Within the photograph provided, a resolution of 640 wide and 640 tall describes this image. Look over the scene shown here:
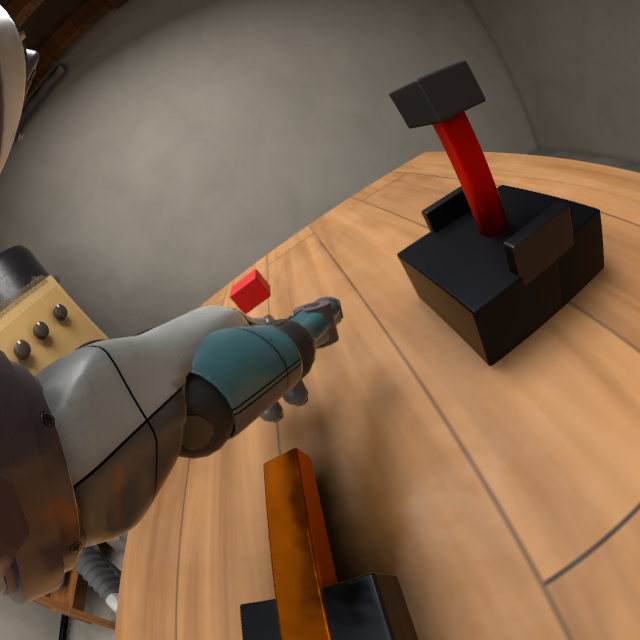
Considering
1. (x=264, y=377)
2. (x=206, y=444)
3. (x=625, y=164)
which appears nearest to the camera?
(x=206, y=444)

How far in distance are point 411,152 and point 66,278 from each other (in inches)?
110.66

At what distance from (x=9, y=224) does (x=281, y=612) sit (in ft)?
9.961

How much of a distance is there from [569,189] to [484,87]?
2.459 metres

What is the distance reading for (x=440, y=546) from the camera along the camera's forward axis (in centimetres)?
11.3

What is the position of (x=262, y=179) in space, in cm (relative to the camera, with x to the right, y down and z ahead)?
(-37.8, -92.3, 185.2)

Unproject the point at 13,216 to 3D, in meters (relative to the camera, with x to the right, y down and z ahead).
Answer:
(-2.475, -0.836, 1.488)

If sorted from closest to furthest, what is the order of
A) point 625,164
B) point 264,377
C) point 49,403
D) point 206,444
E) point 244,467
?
point 49,403 → point 206,444 → point 264,377 → point 244,467 → point 625,164

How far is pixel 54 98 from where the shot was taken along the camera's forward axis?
119.1 centimetres

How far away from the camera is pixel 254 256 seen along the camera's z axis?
6.860 ft

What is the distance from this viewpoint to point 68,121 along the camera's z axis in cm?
132.1

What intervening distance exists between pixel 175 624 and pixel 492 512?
0.237 m

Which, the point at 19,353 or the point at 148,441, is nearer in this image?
the point at 148,441

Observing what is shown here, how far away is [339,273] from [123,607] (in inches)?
18.41

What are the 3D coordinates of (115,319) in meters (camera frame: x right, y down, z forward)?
(-1.645, -0.004, 2.095)

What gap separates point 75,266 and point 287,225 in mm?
1699

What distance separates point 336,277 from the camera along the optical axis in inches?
15.64

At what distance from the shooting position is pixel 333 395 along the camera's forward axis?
24.1cm

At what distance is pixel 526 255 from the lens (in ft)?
0.454

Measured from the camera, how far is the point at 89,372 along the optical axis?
0.199 feet

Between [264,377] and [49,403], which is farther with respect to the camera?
[264,377]

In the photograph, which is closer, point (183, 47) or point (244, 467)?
point (244, 467)

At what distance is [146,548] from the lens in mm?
209
